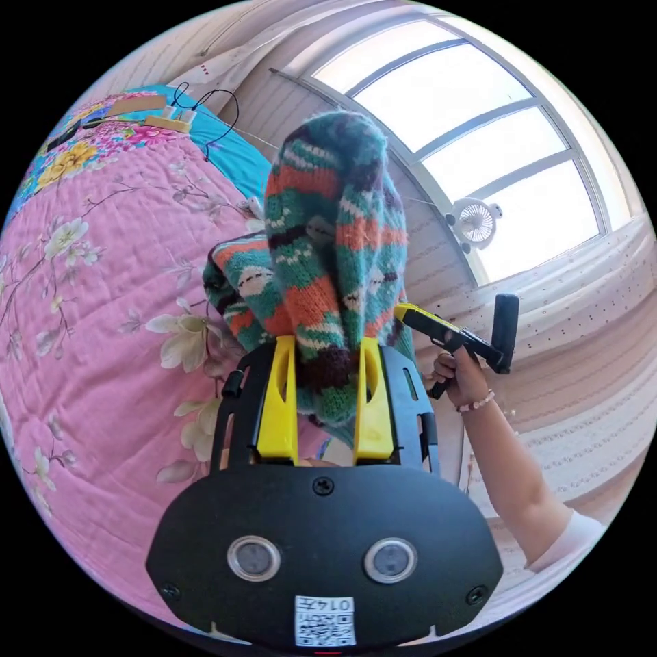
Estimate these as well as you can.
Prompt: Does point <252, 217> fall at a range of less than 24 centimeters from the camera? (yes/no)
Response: No

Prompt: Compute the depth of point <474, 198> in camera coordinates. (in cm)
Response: 73.4 centimeters

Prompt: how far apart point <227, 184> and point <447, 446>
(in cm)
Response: 135.7 centimeters

